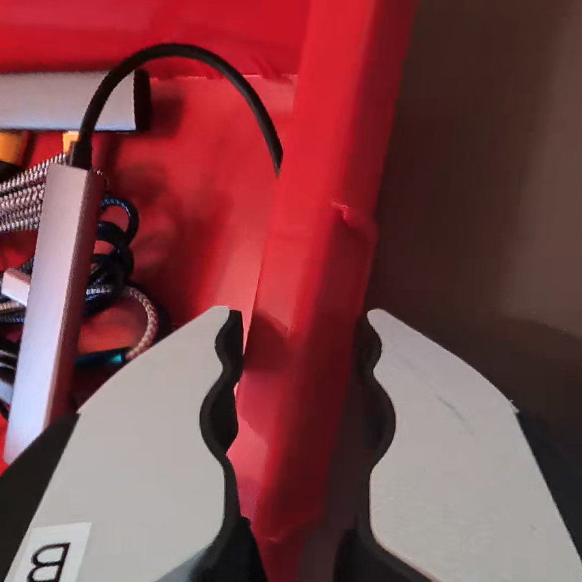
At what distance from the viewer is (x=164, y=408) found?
0.307 ft

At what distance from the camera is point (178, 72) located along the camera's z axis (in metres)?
0.205

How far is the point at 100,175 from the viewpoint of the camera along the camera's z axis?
0.574 ft

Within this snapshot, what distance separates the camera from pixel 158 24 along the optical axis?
0.179 m

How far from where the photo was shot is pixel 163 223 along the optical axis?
202mm

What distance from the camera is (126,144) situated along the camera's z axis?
215 millimetres

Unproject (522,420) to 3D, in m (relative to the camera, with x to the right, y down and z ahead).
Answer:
(0.039, 0.022, 0.089)

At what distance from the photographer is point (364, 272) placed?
0.145 m

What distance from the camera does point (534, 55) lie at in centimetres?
15.9

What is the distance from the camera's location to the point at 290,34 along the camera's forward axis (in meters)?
0.167
